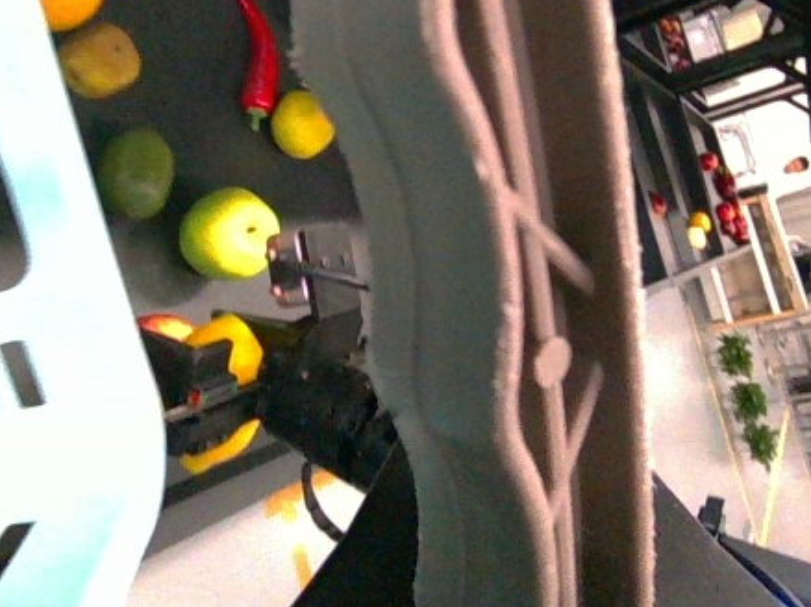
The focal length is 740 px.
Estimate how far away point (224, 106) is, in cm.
71.4
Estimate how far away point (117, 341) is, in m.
0.249
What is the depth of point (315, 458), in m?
0.397
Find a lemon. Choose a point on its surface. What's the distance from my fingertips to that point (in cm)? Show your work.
Where the fingertips would meet: pixel (492, 375), depth ≈ 10.2 cm
Lemon: pixel (304, 130), depth ≈ 74.4 cm
Forward = object depth - fingertip depth = 74.4 - 10.2 = 64.2 cm
Right of the fingertips ≈ -13.3 cm
Down from the fingertips ≈ -11.1 cm
Total distance = sqrt(forward^2 + right^2 + down^2) = sqrt(64.2^2 + (-13.3)^2 + (-11.1)^2) = 66.5 cm
